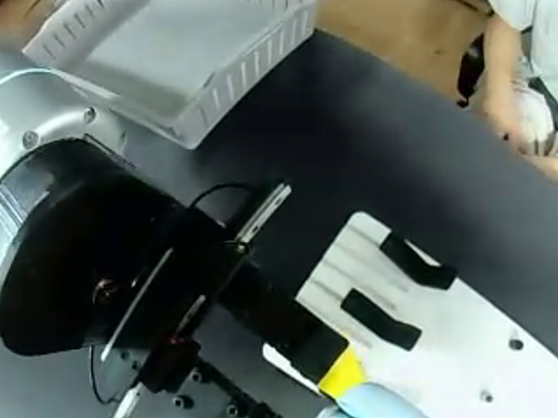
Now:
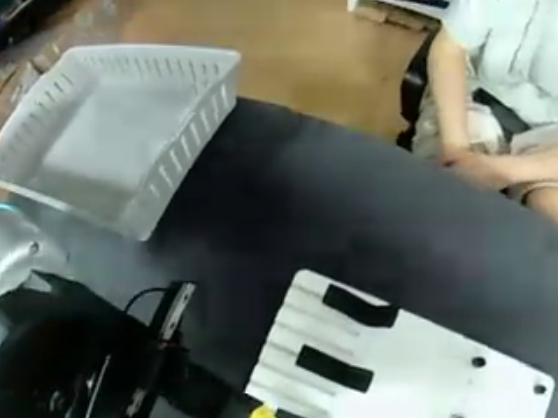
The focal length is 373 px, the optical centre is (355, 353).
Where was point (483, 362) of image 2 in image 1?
[520, 346]
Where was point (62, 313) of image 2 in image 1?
[135, 175]
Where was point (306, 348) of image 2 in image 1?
[354, 293]
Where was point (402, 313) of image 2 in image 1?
[456, 278]
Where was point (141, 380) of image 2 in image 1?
[209, 285]
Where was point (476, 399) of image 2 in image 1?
[507, 381]
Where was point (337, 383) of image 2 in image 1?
[378, 336]
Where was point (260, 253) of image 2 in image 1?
[316, 187]
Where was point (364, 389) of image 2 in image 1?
[408, 347]
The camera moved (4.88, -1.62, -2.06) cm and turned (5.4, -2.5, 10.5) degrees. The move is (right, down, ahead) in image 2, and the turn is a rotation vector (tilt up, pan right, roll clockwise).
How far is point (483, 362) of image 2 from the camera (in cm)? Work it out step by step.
In image 1: (520, 346)
Lens distortion: too large to triangulate
Depth ~ 35.4 cm
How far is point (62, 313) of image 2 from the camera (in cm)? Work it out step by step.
In image 1: (135, 175)
Lens distortion: too large to triangulate
Depth ~ 11.6 cm
